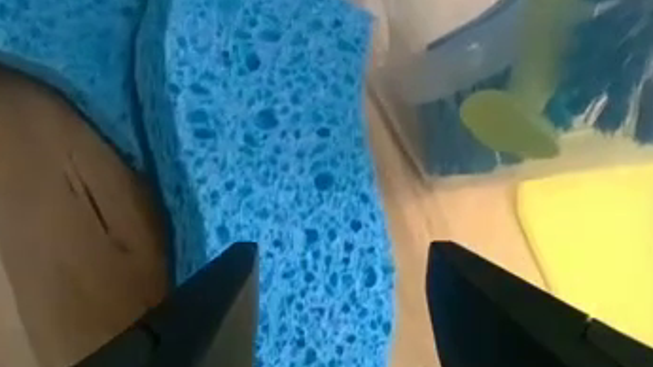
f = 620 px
Relative to the gripper, is the blue sponge at (254, 42) on the right or the left in this photo?
Answer: Left.
gripper needs to line up with the blue brush at (646, 67) — move left or right?
Answer: Right.
